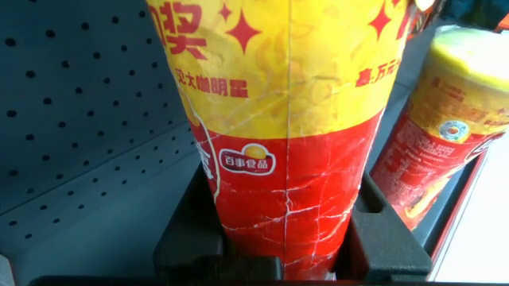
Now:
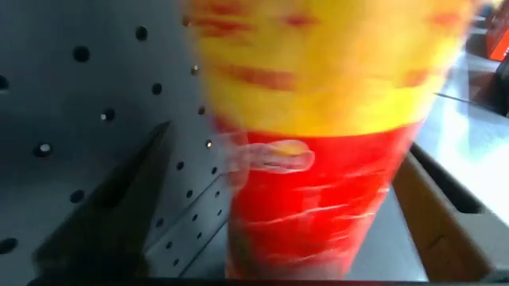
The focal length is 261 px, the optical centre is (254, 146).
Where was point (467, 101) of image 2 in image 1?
hidden
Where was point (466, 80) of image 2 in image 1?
hidden
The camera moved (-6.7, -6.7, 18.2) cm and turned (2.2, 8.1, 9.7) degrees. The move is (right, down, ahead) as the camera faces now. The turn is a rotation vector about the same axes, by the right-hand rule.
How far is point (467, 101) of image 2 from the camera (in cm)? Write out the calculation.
In image 1: hidden, so can't triangulate
Depth by eye ≈ 35.9 cm
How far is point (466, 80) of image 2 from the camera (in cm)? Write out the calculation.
In image 1: hidden, so can't triangulate
Depth by eye ≈ 39.5 cm
